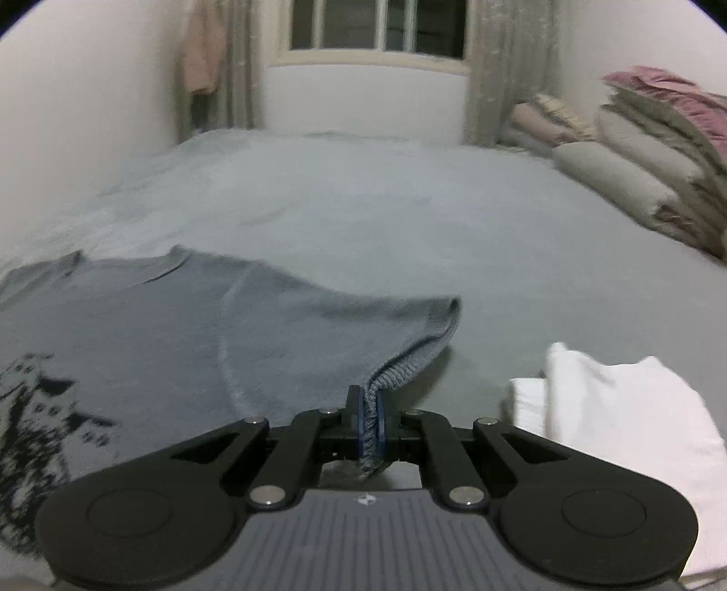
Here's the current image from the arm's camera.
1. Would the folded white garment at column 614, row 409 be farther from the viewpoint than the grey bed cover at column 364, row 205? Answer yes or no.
No.
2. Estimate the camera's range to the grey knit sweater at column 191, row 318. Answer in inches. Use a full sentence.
Seen from the camera, the grey knit sweater at column 191, row 318 lies at a depth of 9.5 in.
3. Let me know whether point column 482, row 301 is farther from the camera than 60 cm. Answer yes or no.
No.
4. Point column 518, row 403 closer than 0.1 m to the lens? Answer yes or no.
No.
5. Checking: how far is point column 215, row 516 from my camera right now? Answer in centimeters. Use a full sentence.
The camera is separated from point column 215, row 516 by 4.9 cm.
